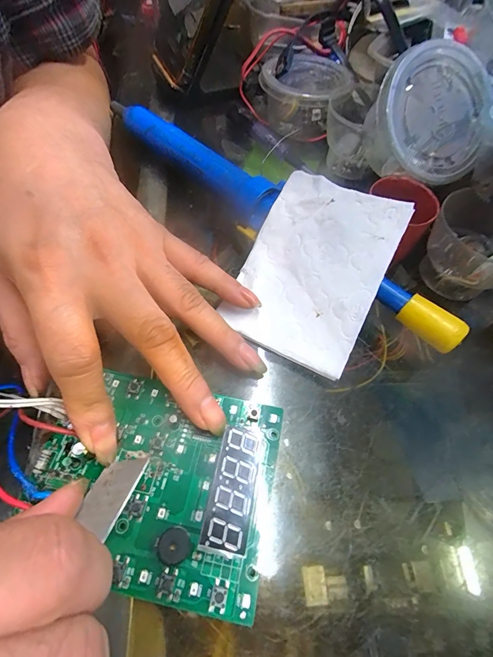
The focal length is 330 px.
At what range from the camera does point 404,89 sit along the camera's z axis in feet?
0.668

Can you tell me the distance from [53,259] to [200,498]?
12.8 centimetres

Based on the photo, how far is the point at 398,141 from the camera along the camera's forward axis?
203 mm

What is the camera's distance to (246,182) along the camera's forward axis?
233mm

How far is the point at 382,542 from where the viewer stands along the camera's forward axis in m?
0.243

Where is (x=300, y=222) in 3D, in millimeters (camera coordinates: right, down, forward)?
(35, -68, 215)

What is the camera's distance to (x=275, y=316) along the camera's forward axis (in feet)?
0.669

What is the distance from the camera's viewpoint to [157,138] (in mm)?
268

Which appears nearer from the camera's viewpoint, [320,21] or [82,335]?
[82,335]

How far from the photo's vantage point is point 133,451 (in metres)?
0.165

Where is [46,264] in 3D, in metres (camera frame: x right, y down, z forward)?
(-0.087, -0.028, 0.145)

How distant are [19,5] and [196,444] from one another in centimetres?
30.0

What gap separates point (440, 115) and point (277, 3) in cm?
22.5

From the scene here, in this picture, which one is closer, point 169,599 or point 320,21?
point 169,599

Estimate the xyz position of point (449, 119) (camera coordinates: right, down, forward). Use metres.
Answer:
(0.130, -0.133, 0.212)

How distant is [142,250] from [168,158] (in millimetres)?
130

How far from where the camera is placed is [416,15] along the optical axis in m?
0.290

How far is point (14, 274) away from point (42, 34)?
228 mm

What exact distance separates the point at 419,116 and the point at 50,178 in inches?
8.64

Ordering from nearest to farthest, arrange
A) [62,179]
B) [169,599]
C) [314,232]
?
[169,599] → [62,179] → [314,232]

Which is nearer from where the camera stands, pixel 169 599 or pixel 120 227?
pixel 169 599

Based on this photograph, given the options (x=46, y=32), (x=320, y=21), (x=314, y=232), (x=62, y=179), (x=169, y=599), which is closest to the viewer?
(x=169, y=599)

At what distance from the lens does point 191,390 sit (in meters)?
0.161
